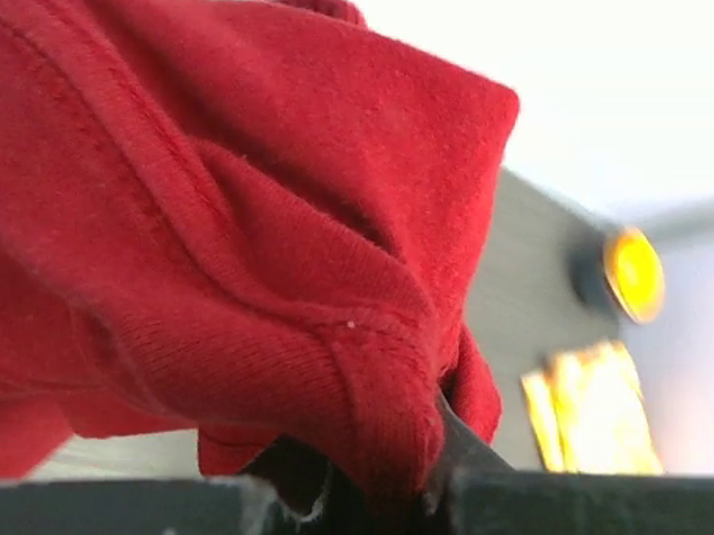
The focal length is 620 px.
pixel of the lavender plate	lavender plate not visible
the red fabric at pixel x=238, y=213 depth (from camera)	10 cm
point x=393, y=434 → point x=334, y=157 length	5 cm
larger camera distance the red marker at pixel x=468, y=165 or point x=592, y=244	not in view
